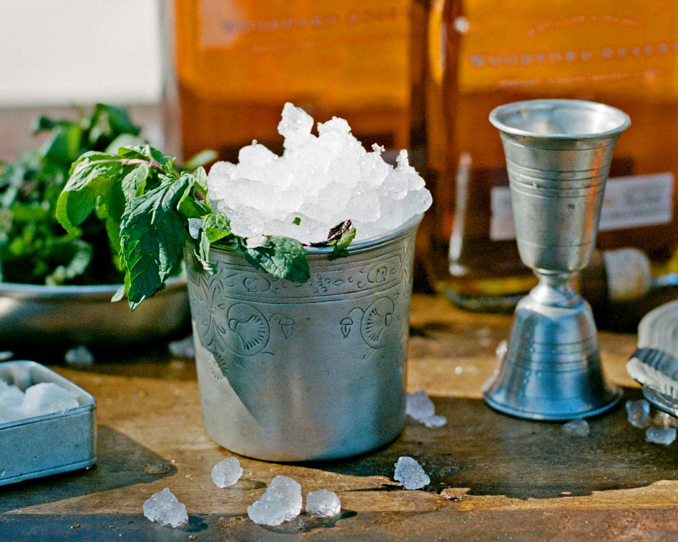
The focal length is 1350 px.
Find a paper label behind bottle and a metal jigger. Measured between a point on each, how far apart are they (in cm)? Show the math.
Paper label behind bottle: at (615, 204), depth ≈ 59.2 cm
Metal jigger: at (555, 254), depth ≈ 47.3 cm
Gap in the image plane ≈ 5.1 cm
Depth gap = 59.2 - 47.3 = 11.9 cm
Distance = sqrt(gap in the image plane^2 + depth gap^2) = sqrt(5.1^2 + 11.9^2) = 12.9 cm
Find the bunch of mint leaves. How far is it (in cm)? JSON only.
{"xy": [164, 218], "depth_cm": 43.4}
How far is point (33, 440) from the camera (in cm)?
43.9
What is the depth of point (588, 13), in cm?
57.3
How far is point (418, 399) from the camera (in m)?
0.496
